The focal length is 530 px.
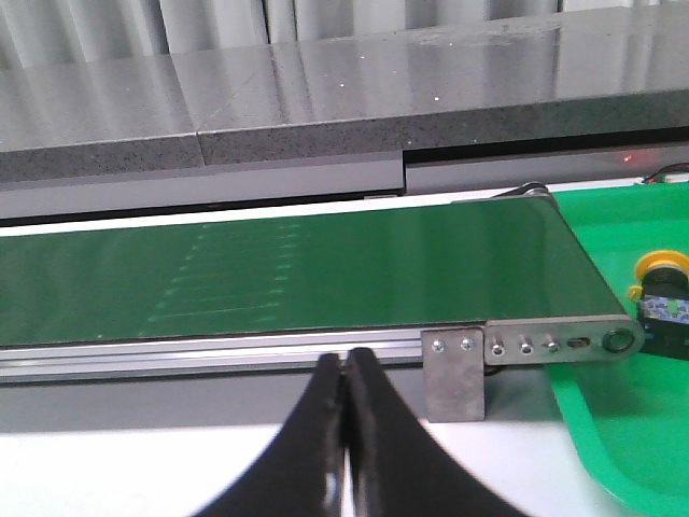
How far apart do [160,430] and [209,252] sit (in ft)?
0.412

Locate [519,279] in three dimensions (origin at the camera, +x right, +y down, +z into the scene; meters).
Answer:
(0.107, 0.020, 0.319)

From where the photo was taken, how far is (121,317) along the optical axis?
0.332 metres

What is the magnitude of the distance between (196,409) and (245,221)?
6.00 inches

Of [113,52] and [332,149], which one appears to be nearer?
[332,149]

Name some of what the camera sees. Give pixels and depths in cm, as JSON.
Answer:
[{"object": "green tray", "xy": [614, 431], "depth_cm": 29.9}, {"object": "button", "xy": [659, 291], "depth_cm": 35.8}, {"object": "metal end bracket", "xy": [454, 372], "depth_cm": 30.3}]

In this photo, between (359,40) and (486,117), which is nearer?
(486,117)

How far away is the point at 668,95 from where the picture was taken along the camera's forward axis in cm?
52.3

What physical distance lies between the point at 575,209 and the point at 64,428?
44.8cm

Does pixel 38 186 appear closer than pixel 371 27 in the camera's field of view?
Yes

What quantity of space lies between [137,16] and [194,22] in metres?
0.115

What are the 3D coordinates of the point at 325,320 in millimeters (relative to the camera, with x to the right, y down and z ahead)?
(-9, 43, 306)

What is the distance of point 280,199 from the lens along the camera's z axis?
0.632 m

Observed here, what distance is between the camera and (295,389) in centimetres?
36.2

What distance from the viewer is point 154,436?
1.113 ft

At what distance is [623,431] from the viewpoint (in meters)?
0.298

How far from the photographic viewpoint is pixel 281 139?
0.573m

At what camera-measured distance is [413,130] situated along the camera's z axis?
559 mm
